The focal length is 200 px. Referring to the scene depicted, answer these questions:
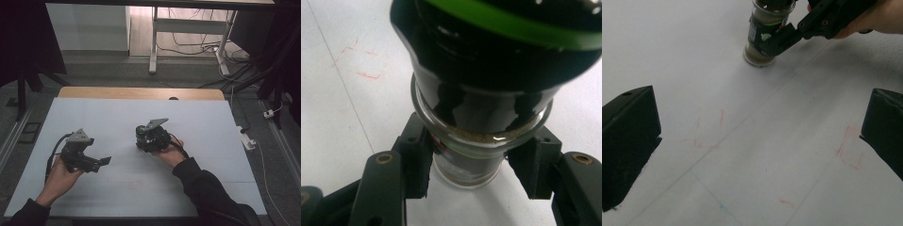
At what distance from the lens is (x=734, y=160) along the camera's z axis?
191 mm

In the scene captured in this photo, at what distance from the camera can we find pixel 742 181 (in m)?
0.18

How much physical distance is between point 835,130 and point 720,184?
13.5cm

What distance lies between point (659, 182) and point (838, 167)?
168mm

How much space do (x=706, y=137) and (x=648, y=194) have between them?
2.66 inches

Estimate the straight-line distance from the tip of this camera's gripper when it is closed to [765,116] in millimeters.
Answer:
113

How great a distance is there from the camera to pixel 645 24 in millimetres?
261

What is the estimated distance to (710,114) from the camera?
211 millimetres

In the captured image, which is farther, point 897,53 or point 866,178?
point 897,53

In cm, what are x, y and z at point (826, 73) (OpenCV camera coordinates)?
(9.6, -5.2, 26.6)

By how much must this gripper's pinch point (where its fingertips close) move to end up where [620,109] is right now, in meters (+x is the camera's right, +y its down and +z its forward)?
(-0.046, 0.003, -0.042)

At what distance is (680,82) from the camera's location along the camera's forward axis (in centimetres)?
22.5

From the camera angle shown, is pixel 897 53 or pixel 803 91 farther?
pixel 897 53

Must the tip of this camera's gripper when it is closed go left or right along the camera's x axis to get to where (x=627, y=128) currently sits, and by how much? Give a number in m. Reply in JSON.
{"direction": "left", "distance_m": 0.044}

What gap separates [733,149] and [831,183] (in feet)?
0.33

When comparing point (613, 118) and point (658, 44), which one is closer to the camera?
point (613, 118)

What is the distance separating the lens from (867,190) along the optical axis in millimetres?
196

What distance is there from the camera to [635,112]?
0.07m

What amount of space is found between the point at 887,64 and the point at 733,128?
244 mm

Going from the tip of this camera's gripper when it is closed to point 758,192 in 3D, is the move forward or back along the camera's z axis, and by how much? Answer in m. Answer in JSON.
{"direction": "forward", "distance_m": 0.072}

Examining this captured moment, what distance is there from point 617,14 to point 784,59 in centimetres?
22.6

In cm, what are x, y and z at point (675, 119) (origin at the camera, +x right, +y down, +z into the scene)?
(-7.7, 0.6, 20.2)

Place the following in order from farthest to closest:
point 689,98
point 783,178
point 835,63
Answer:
1. point 835,63
2. point 689,98
3. point 783,178

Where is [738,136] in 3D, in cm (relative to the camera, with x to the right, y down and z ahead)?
(-1.4, 2.4, 20.3)

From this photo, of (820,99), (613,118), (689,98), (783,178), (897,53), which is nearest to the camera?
(613,118)

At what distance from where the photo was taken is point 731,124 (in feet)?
0.68

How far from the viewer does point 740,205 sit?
17.2 centimetres
